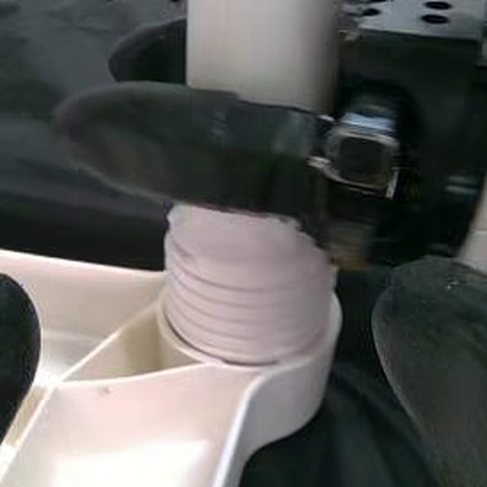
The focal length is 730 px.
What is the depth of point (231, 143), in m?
0.15
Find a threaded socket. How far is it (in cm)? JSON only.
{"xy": [251, 301], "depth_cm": 19.5}
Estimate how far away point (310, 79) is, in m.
0.16
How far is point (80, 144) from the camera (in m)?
0.17
